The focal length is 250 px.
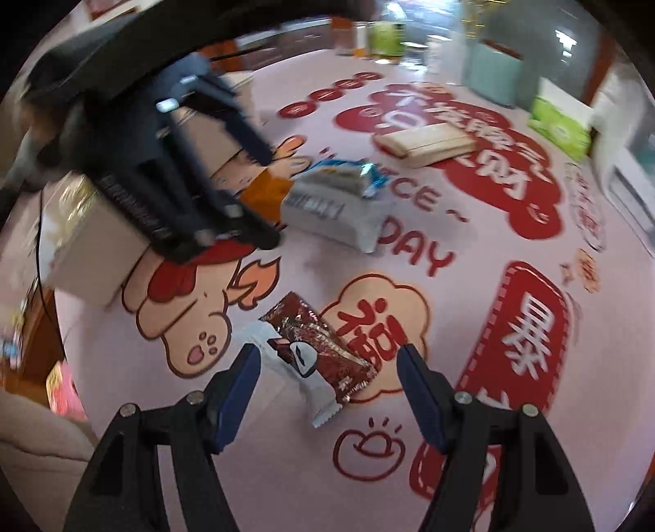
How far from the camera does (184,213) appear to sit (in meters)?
0.081

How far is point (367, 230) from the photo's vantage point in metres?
0.180

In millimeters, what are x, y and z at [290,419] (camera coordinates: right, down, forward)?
(-25, 89, 143)

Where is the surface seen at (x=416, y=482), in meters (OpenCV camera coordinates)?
(0.057, 0.131, 0.117)

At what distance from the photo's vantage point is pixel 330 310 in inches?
6.79

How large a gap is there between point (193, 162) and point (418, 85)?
46.0 cm

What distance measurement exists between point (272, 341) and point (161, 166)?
115mm

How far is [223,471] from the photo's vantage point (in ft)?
0.415

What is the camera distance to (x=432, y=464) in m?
0.121

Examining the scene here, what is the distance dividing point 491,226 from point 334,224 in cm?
14.7

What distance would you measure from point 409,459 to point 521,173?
1.093ft

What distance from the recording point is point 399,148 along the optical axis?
0.229 metres

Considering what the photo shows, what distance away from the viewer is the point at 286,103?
31.5cm

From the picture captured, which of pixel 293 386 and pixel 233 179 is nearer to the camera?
pixel 293 386

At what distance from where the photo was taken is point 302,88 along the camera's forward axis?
0.342 m

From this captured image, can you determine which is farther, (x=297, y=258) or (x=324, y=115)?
(x=324, y=115)

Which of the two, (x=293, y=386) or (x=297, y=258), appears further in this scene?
(x=297, y=258)
